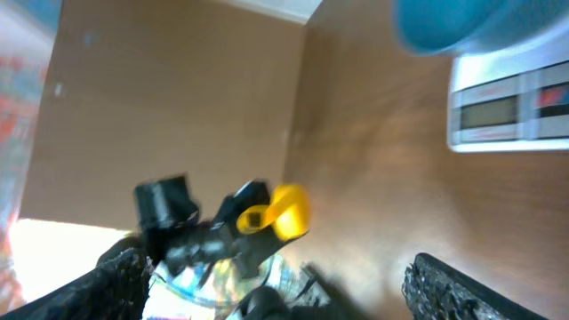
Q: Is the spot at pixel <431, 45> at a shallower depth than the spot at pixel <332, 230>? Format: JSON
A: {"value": true}
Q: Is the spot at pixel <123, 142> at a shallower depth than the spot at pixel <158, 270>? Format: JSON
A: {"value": false}
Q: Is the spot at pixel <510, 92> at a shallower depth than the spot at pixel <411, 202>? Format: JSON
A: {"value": true}
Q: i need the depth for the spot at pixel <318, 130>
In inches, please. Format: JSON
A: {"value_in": 28.1}
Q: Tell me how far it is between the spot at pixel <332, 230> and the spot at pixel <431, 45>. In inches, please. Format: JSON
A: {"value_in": 15.4}
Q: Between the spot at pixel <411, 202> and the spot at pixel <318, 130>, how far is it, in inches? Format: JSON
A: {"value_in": 15.0}
